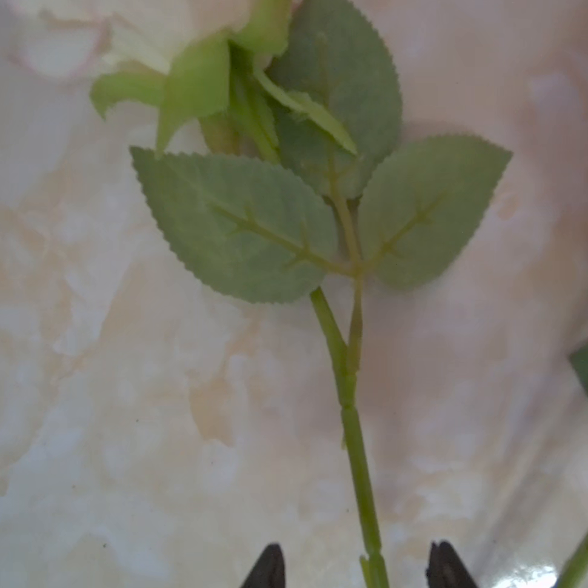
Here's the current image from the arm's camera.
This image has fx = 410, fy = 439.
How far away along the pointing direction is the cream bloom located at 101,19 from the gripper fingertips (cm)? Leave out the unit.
4.6
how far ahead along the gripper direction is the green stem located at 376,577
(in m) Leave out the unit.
0.020
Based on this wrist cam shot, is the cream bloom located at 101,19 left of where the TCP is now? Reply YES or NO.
YES
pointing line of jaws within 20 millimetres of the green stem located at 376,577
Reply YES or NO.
NO
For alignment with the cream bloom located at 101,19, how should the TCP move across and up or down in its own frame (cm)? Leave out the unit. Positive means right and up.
(-5.3, 10.5)
